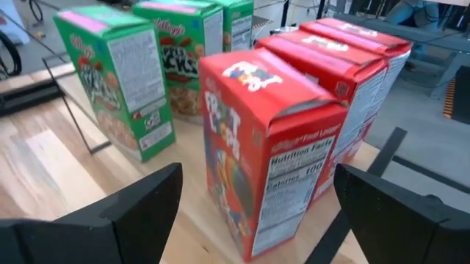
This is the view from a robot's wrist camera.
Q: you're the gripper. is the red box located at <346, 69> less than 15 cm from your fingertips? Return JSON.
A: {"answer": true}
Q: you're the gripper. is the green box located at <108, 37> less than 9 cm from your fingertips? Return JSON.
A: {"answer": false}
